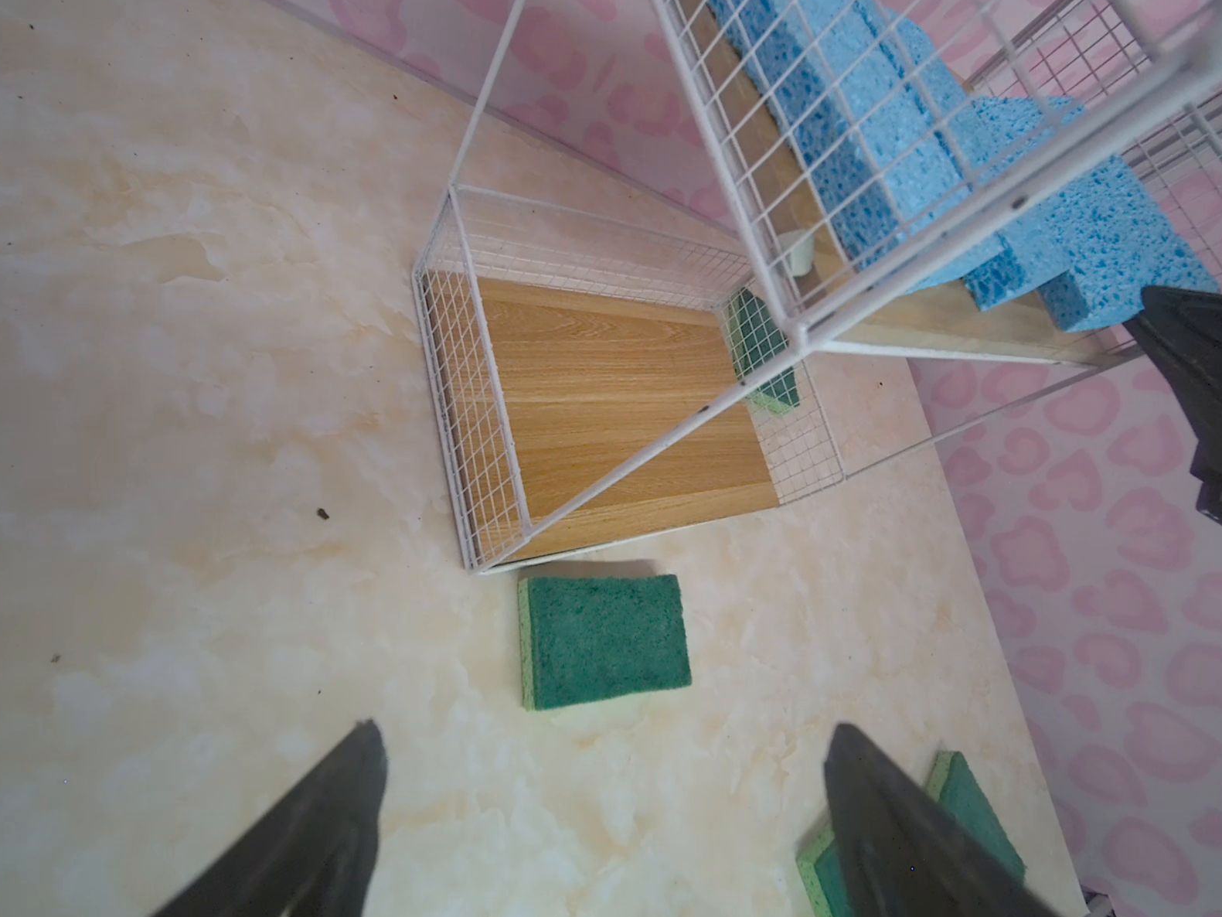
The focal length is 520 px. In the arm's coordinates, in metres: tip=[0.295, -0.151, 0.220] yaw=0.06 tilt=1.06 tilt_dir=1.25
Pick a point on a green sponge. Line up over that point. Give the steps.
Green sponge: pixel (602, 635)
Where the gripper would land: (365, 743)
Offset right in the picture ≈ 0.124 m
Offset up in the picture ≈ 0.055 m
Picture right, in the arm's axes = (cos(yaw), sin(yaw)) = (cos(0.06), sin(0.06)) = (0.998, 0.060)
Picture up, in the arm's axes = (-sin(yaw), cos(yaw)) = (-0.060, 0.998)
Move = offset right * picture right + offset up * picture up = 0.124 * (0.998, 0.060) + 0.055 * (-0.060, 0.998) = (0.120, 0.062) m
Goal = tip + move = (0.295, -0.151) + (0.120, 0.062) = (0.415, -0.089) m
Length of the move = sqrt(0.120^2 + 0.062^2) = 0.135 m
Lined up to begin with (within 0.02 m)? 0.135 >= 0.02, so no
